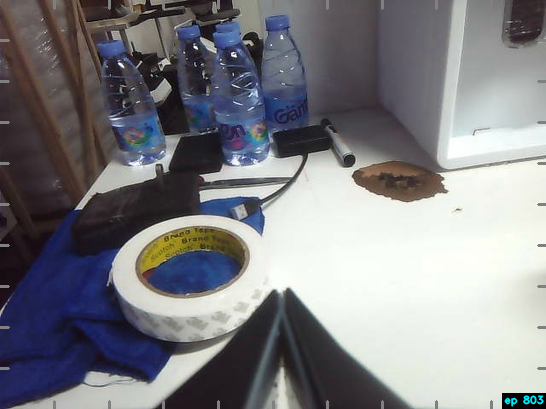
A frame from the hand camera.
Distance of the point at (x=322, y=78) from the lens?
0.634 meters

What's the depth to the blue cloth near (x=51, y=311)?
0.308 meters

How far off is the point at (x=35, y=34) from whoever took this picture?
1.443 meters

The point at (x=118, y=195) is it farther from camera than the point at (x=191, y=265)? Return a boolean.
true

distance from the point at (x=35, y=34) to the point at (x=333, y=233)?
1.585 meters

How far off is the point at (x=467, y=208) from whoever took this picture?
0.382 meters

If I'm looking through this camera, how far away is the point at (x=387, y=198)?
0.414 meters

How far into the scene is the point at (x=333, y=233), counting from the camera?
0.376 meters

